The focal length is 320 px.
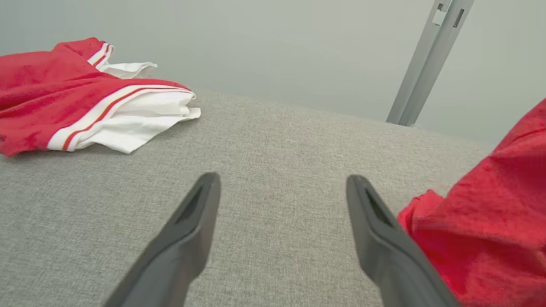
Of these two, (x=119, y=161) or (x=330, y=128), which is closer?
(x=119, y=161)

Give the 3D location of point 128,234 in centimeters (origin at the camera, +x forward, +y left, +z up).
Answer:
(20.5, 9.5, -5.4)

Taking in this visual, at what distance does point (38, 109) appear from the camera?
0.897ft

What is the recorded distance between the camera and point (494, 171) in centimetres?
17.4

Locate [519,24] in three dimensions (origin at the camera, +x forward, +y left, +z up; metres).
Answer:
(0.622, -0.487, 0.255)

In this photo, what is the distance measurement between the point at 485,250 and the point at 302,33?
1.862 ft

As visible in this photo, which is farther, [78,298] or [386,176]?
[386,176]

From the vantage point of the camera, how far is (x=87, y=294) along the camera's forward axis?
0.170m

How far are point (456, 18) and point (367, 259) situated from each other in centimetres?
70.3

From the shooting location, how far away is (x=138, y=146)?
0.920 feet

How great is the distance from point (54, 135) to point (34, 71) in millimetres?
104

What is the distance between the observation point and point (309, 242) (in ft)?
0.731

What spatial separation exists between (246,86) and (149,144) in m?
0.457

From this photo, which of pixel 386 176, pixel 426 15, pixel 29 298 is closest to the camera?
pixel 29 298

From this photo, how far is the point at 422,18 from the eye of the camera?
0.625m

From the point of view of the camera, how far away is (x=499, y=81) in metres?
0.683

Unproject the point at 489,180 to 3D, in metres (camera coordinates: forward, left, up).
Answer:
(0.174, -0.120, -0.015)

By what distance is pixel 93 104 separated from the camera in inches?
11.29

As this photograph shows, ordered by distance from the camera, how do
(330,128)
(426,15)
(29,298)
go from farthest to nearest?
(426,15) → (330,128) → (29,298)

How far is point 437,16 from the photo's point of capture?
2.045 ft

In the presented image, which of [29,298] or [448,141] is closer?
[29,298]

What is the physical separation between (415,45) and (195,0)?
452 mm

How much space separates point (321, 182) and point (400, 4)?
0.497m
